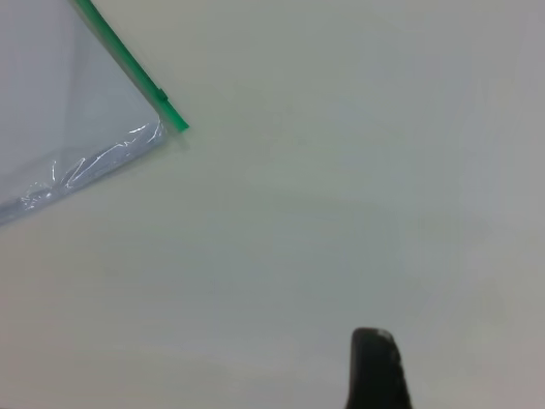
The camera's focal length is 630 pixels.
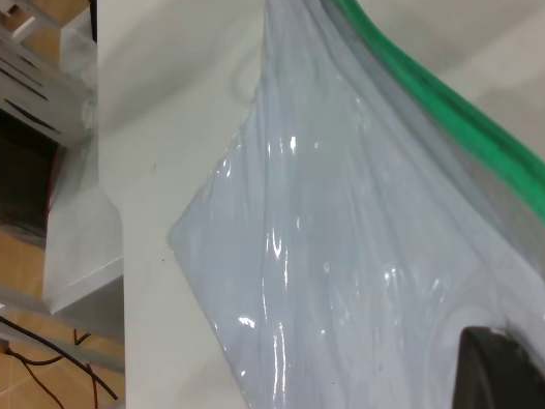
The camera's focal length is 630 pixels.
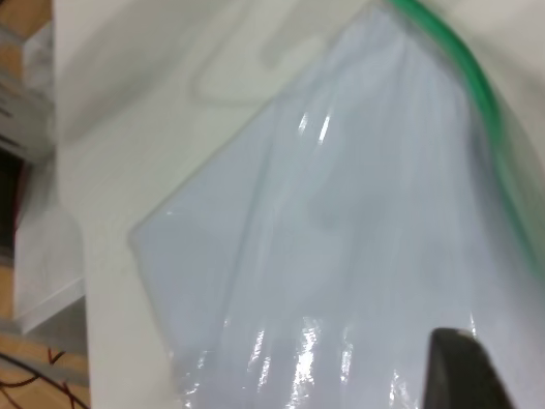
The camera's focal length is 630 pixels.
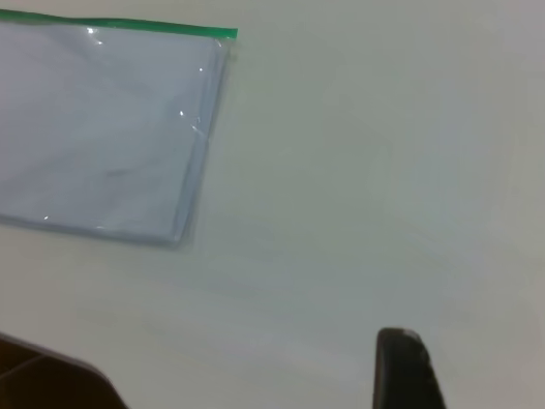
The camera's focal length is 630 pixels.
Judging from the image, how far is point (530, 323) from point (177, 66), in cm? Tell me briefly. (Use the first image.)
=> Best guess: 38.8 centimeters.
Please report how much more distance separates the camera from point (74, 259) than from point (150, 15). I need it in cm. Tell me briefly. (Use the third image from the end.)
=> 50.9 centimeters.
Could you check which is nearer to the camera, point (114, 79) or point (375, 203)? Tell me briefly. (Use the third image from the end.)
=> Point (375, 203) is in front.
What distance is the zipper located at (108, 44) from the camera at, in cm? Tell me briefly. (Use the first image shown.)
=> Close to 61.4 centimeters.
